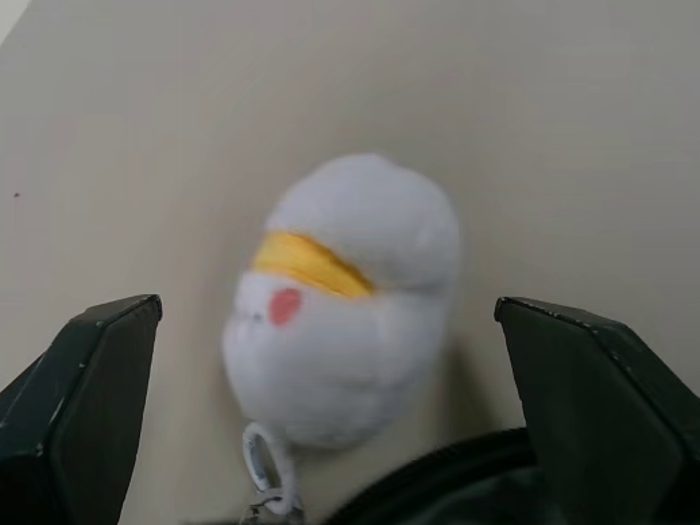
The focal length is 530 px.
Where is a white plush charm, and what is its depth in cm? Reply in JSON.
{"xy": [335, 332], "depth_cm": 10.9}
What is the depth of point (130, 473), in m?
0.081
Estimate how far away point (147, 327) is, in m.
0.095
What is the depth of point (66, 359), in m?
0.069
